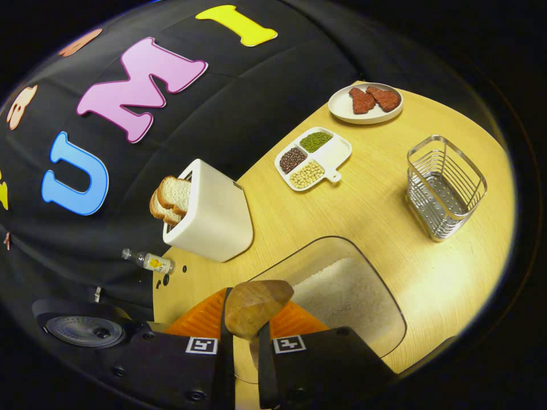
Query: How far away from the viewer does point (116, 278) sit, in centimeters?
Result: 56.6
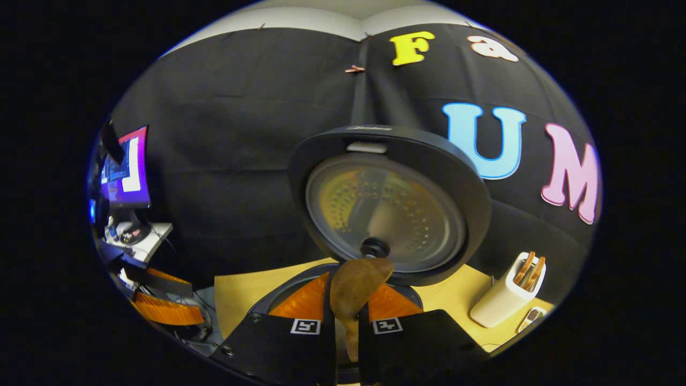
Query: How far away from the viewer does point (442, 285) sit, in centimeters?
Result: 37.8
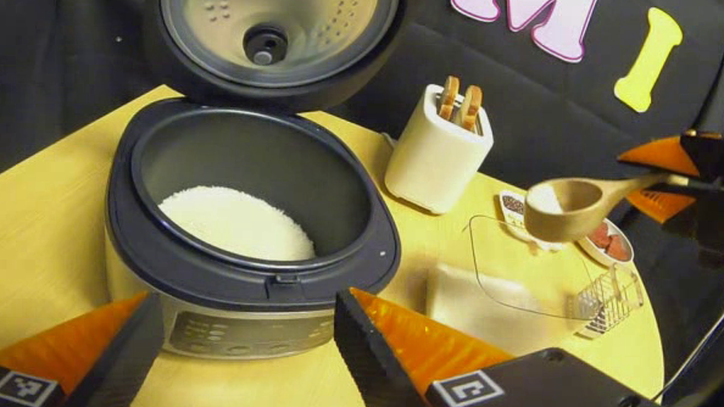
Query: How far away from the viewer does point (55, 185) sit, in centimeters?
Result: 35.1
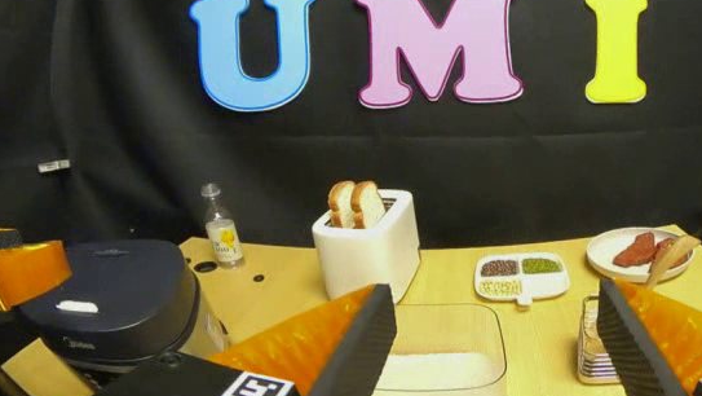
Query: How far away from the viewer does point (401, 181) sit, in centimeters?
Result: 90.4
